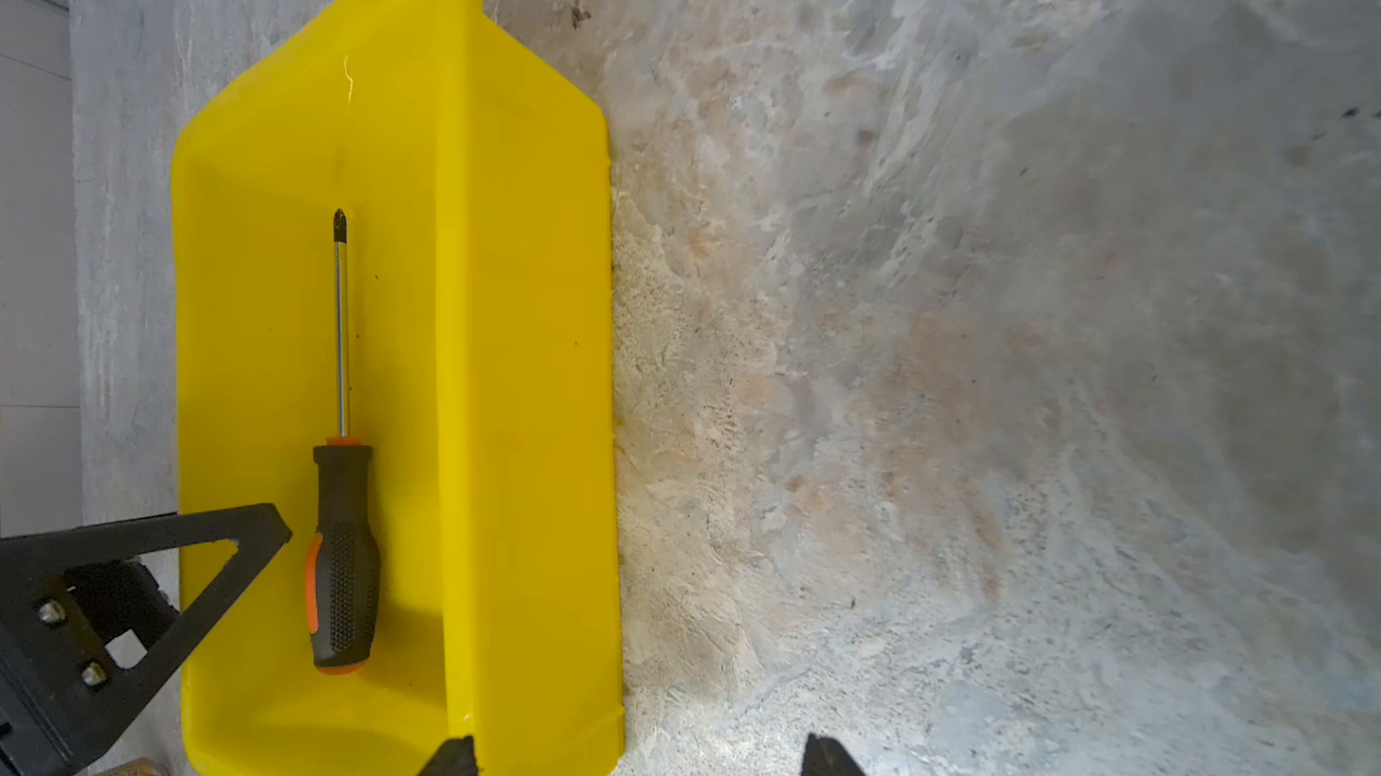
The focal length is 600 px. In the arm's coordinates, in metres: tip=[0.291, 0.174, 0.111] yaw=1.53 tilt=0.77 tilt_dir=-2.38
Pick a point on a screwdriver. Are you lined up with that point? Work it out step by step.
Screwdriver: at (345, 566)
Spot straight below the gripper: (826, 613)
Error right in the picture ≈ -0.201 m
Error up in the picture ≈ -0.004 m
Picture right, in the arm's axes = (cos(yaw), sin(yaw)) = (cos(1.53), sin(1.53)) = (0.041, 0.999)
Picture up, in the arm's axes = (-sin(yaw), cos(yaw)) = (-0.999, 0.041)
Move = error right · picture right + error up · picture up = -0.201 · (0.041, 0.999) + (-0.004) · (-0.999, 0.041) = (-0.004, -0.201) m
Target = tip + move = (0.291, 0.174) + (-0.004, -0.201) = (0.287, -0.027) m
Length of the move = √((-0.004)² + (-0.201)²) = 0.201 m
Lined up (within 0.02 m)? 0.201 ≥ 0.02, so no
